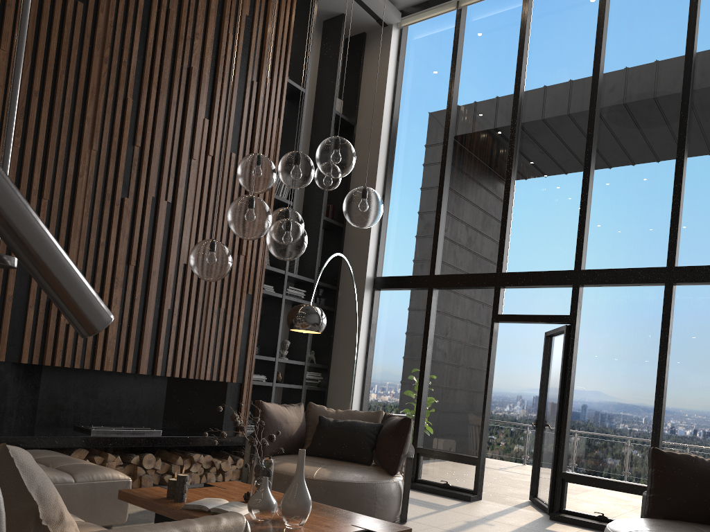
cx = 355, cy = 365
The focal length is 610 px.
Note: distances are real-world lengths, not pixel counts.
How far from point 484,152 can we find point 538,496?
4004 millimetres

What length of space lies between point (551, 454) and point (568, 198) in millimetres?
2721

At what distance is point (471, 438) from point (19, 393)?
4.49 metres

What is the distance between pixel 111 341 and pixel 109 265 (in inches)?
25.7

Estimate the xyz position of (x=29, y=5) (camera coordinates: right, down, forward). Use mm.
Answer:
(-248, -275, 463)

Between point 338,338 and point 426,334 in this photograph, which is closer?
point 426,334

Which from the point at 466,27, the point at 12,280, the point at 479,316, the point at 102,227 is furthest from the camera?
the point at 466,27

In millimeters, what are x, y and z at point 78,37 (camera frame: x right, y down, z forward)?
(-2223, -2632, 4870)

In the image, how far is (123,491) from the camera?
11.4 feet

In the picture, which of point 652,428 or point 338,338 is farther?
point 338,338

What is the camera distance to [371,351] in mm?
7737

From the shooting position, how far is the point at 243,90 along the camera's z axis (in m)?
6.25

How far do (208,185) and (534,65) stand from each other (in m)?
3.88

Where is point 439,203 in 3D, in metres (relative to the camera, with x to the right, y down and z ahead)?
(1.01, -1.93, 7.25)

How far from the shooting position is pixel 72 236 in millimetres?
4915

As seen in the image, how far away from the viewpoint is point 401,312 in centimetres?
757

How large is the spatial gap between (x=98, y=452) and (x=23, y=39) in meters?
5.22

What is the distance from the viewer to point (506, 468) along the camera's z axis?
10.2 metres

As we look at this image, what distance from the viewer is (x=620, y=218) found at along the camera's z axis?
19.9 ft

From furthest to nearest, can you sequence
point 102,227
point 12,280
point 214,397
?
point 214,397
point 102,227
point 12,280

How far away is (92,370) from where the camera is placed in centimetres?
562

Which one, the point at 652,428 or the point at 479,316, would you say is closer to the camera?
the point at 652,428

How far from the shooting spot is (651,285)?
5825 millimetres
